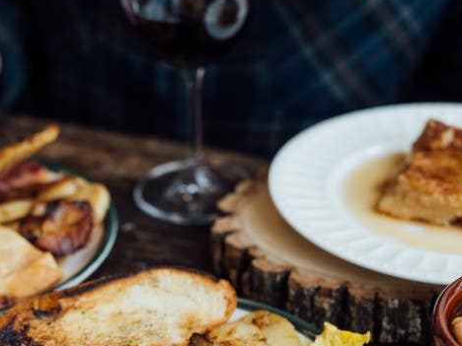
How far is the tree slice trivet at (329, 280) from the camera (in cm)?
63.8
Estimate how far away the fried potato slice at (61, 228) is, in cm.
68.3
